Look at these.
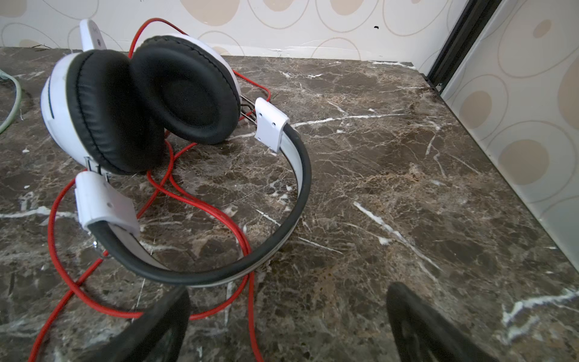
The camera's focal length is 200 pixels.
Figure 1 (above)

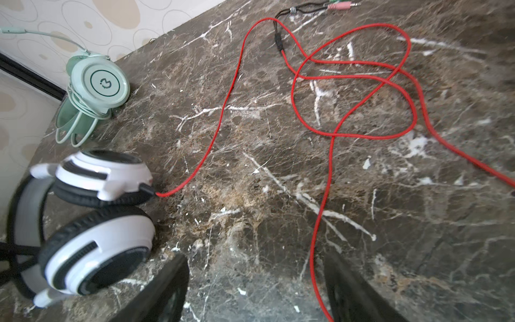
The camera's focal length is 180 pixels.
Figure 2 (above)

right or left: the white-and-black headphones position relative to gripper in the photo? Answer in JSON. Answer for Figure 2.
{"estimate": "left"}
